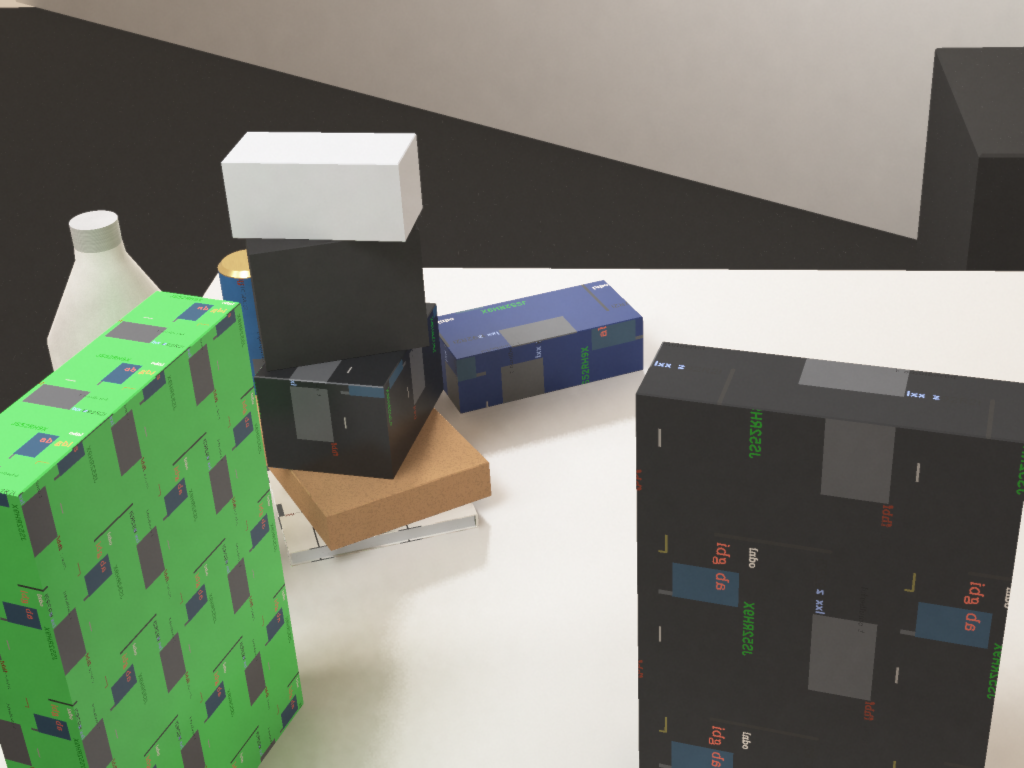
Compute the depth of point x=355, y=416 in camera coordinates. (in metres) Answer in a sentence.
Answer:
The estimated depth of point x=355, y=416 from the camera is 1.13 m.
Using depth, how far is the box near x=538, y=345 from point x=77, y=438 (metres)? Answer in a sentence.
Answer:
Between the box near x=538, y=345 and point x=77, y=438, the distance is 0.63 m.
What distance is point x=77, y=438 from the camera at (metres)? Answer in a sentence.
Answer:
Seen from the camera, point x=77, y=438 lies at a depth of 0.73 m.
